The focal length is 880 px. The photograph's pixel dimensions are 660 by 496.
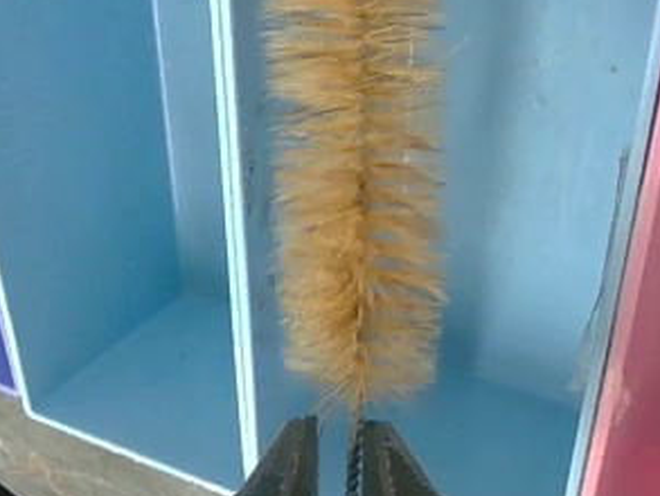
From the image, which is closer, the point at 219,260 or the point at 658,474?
the point at 658,474

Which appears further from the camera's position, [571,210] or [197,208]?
[197,208]

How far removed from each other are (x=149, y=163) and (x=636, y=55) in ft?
0.455

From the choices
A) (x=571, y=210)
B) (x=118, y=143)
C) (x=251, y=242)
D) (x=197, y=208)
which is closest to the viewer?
(x=251, y=242)

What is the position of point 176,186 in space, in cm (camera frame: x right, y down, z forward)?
(-4.6, -1.8, 27.1)

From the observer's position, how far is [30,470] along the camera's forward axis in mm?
407

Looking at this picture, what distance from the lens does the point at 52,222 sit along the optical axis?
23.1cm

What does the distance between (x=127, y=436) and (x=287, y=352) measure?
6.4 cm

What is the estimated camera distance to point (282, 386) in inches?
7.85

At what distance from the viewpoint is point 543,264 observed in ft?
0.722

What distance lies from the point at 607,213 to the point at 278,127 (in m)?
0.084

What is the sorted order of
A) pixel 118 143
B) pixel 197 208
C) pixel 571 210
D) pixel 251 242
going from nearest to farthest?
pixel 251 242 → pixel 571 210 → pixel 118 143 → pixel 197 208

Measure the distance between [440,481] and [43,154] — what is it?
6.04 inches

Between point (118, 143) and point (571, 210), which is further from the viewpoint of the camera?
point (118, 143)

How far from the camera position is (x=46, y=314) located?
23.6 centimetres

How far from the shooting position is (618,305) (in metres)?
0.137

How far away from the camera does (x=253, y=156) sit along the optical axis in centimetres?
16.8

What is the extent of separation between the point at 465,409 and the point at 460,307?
27 millimetres

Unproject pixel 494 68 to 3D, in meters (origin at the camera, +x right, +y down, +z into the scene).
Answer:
(0.038, -0.041, 0.205)

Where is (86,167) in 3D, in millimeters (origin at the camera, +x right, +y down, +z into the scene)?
(-64, -21, 238)

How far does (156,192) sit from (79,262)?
35mm

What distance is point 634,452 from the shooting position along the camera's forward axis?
21.8 cm

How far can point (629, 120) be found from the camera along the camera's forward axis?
19.5 centimetres
